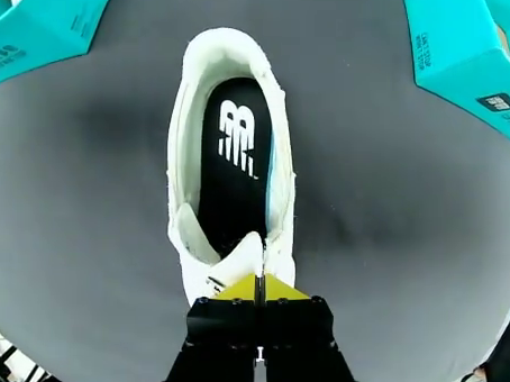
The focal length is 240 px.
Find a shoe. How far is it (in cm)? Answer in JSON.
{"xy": [231, 180], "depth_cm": 19.0}
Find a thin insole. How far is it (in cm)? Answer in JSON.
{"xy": [237, 119], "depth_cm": 18.1}
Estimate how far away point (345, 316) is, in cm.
25.4
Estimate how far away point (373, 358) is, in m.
0.269
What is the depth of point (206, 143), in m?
0.188
